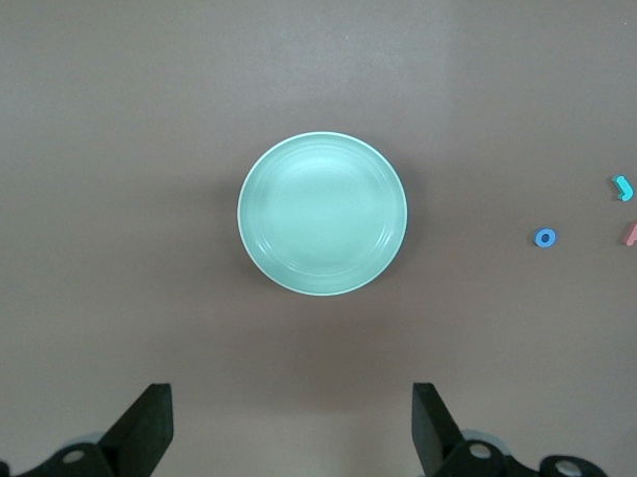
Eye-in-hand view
- further back: point <250, 468> or point <328, 6>: point <250, 468>
- estimated 3D distance, point <517, 137> to point <250, 468> (millimetres): 598
- point <412, 139> z distance from camera (millimetres): 479
- point <517, 137> depth from viewpoint (millimetres): 477
- camera depth of point <609, 240> (millimetres): 514
- point <98, 446> observed depth (millimetres): 112
